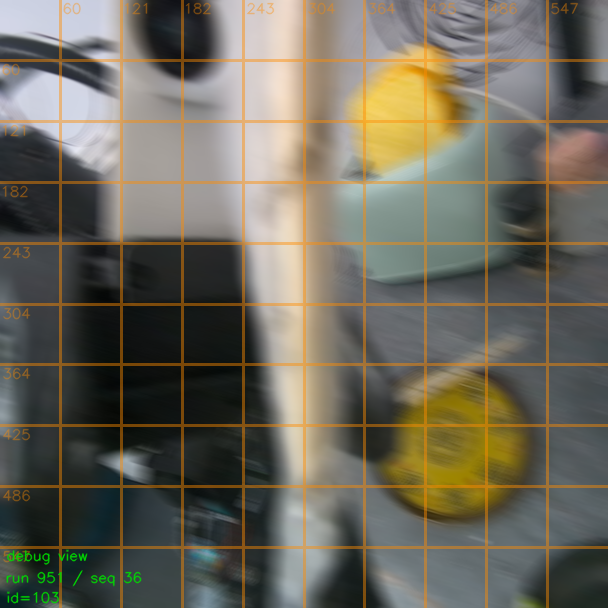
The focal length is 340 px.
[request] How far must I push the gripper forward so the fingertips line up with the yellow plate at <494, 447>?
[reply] About 0.161 m.
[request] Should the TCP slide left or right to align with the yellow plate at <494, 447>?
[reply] Right.
